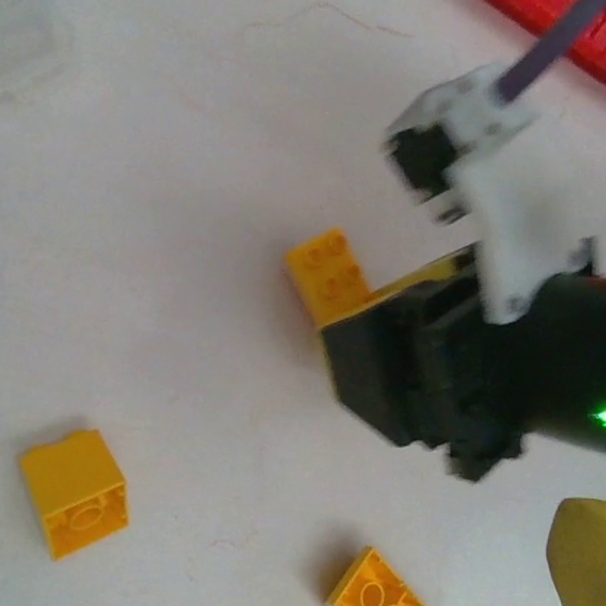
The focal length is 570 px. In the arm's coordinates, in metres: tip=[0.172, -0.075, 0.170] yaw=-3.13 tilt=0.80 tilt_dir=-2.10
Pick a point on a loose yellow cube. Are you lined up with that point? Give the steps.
Loose yellow cube: pixel (74, 494)
Where the gripper would land if lowered straight down: (95, 482)
Gap right in the picture ≈ -0.007 m
Gap up in the picture ≈ -0.005 m
Picture right, in the arm's axes = (cos(yaw), sin(yaw)) = (cos(-3.13), sin(-3.13)) = (-1.000, -0.012)
Picture up, in the arm's axes = (-sin(yaw), cos(yaw)) = (0.012, -1.000)
Move = gap right × picture right + gap up × picture up = -0.007 × (-1.000, -0.012) + (-0.005) × (0.012, -1.000) = (0.007, 0.005) m
New position = tip + move = (0.172, -0.075) + (0.007, 0.005) = (0.179, -0.070) m
Length of the move = √(0.007² + 0.005²) = 0.009 m
Lined up (within 0.02 m)? 0.009 < 0.02, so yes
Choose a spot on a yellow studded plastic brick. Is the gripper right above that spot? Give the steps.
Yellow studded plastic brick: pixel (324, 273)
Where the gripper would land if lowered straight down: (95, 482)
Gap right in the picture ≈ 0.106 m
Gap up in the picture ≈ 0.094 m
Picture right, in the arm's axes = (cos(yaw), sin(yaw)) = (cos(-3.13), sin(-3.13)) = (-1.000, -0.012)
Picture up, in the arm's axes = (-sin(yaw), cos(yaw)) = (0.012, -1.000)
Move = gap right × picture right + gap up × picture up = 0.106 × (-1.000, -0.012) + 0.094 × (0.012, -1.000) = (-0.105, -0.095) m
New position = tip + move = (0.172, -0.075) + (-0.105, -0.095) = (0.067, -0.170) m
Length of the move = √((-0.105)² + (-0.095)²) = 0.142 m
Lined up (within 0.02 m)? 0.142 ≥ 0.02, so no
